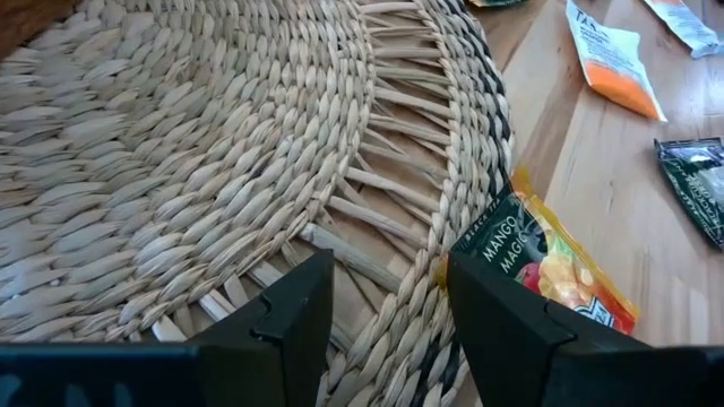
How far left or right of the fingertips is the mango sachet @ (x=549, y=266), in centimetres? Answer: 5.9 centimetres right, more or less.
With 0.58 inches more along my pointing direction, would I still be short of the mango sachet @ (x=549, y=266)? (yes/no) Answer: Yes
